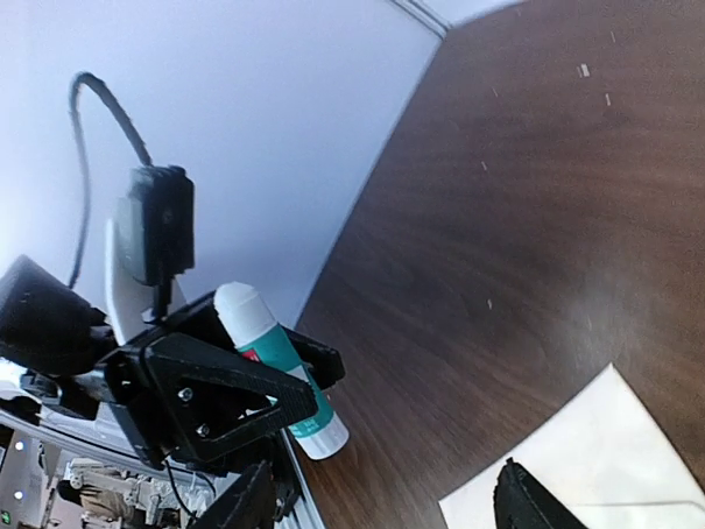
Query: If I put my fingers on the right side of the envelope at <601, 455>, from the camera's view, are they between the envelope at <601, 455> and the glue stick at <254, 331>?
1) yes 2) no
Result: 2
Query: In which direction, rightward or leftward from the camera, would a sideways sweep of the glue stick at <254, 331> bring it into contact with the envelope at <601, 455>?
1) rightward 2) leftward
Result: 1
